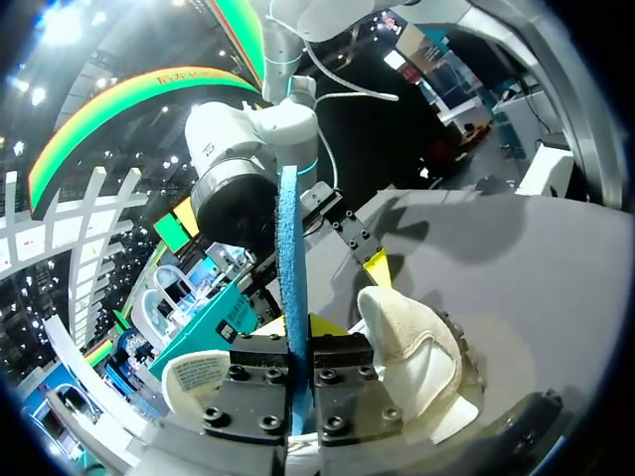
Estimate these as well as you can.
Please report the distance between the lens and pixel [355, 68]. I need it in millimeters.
1763 millimeters
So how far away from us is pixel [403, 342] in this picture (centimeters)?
8.4 centimeters
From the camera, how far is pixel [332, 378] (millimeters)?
61 millimeters
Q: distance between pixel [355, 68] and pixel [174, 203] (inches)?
257.5 inches
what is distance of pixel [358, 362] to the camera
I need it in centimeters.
7.3 centimeters
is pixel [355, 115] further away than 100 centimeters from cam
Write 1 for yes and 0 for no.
1
